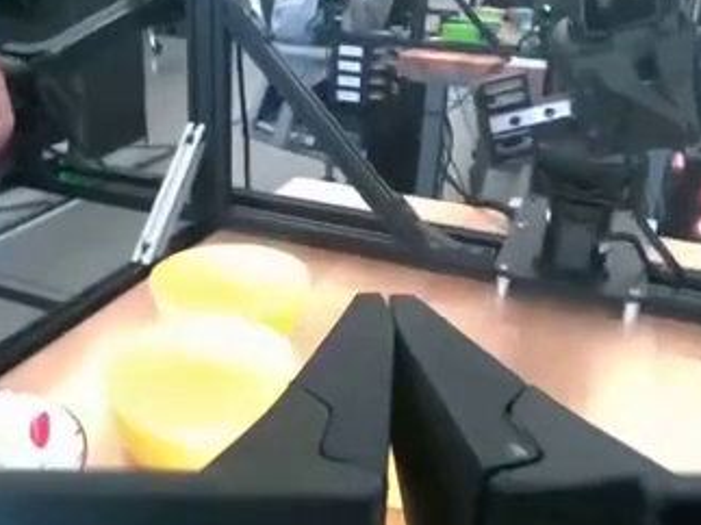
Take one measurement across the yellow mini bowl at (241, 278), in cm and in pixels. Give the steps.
Actual size ≈ 13.0 cm
Edge pixels: (153, 271), (308, 296)
Size in pixels = √((308 − 153)² + (296 − 271)²) = 157 px
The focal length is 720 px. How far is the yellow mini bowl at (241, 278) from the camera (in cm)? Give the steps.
Distance = focal length × actual size / size in pixels = 720 × 13.0 / 157 = 59.6 cm
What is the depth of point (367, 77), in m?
2.122
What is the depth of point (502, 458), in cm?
6.2
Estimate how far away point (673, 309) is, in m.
0.614
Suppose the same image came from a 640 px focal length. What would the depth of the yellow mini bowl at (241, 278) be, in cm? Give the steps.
Distance = focal length × actual size / size in pixels = 640 × 13.0 / 157 = 53.0 cm
